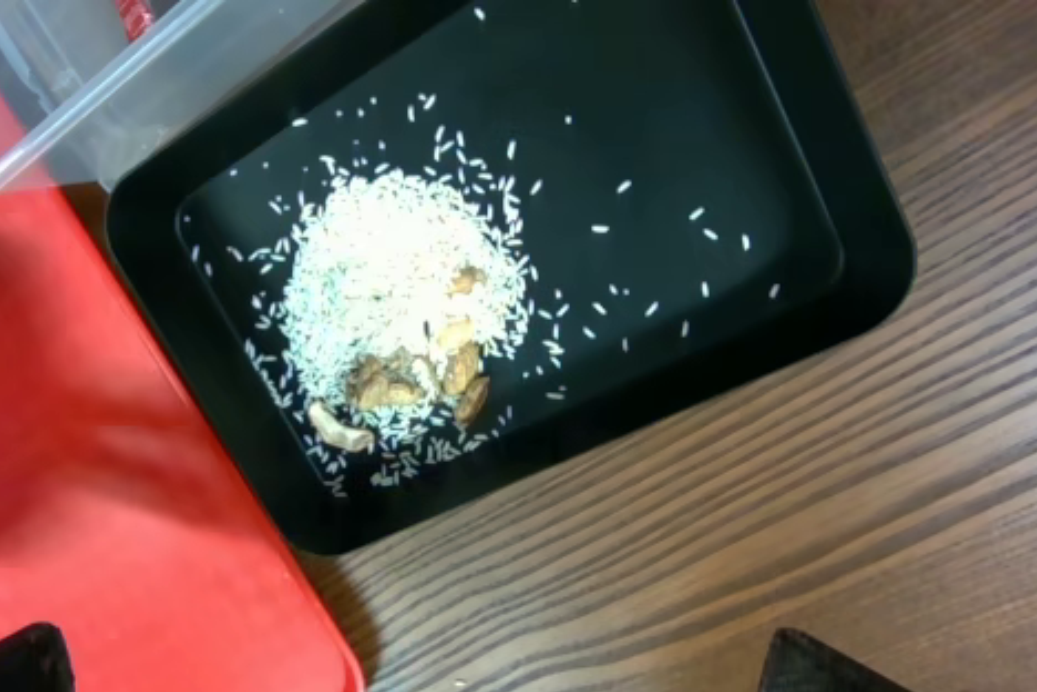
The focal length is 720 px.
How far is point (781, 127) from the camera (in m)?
0.268
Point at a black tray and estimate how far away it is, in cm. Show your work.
Location: (699, 87)
Edge pixels: (171, 357), (839, 70)
Apparent size = √((839 − 171)² + (357 − 70)²) = 727 px
Physical size ≈ 27.8 cm
Distance = focal length × physical size / apparent size = 720 × 27.8 / 727 = 27.5 cm
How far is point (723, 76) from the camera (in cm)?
26.8
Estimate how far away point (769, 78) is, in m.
0.264
